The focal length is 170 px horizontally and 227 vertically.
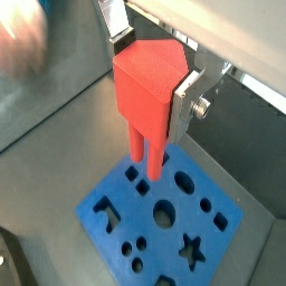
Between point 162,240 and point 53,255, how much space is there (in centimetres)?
21.4

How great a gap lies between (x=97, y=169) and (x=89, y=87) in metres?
0.22

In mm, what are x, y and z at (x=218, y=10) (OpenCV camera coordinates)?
(30, -39, 67)

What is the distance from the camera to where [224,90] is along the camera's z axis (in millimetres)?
355

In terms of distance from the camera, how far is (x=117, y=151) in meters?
0.44

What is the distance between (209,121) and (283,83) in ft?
1.20

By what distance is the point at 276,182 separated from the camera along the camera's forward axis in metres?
0.35

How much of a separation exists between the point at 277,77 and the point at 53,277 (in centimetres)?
39.2

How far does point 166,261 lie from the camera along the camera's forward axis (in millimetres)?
291

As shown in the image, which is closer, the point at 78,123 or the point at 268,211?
the point at 268,211

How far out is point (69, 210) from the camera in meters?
0.38

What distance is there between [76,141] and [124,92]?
0.35m

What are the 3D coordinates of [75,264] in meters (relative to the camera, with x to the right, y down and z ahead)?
(-0.123, 0.174, 0.331)

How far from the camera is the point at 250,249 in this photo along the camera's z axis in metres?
0.35

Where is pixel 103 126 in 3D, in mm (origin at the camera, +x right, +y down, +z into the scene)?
(-99, -33, 476)

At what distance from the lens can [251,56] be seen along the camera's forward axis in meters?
0.07

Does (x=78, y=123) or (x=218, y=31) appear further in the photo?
(x=78, y=123)

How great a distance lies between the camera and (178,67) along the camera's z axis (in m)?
0.12

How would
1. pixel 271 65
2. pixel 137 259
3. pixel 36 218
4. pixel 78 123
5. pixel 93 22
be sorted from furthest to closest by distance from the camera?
pixel 93 22, pixel 78 123, pixel 36 218, pixel 137 259, pixel 271 65

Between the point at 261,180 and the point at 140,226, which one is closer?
the point at 140,226

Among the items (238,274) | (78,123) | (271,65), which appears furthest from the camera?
(78,123)

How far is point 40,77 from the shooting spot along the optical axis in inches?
18.14

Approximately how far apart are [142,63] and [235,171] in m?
0.37
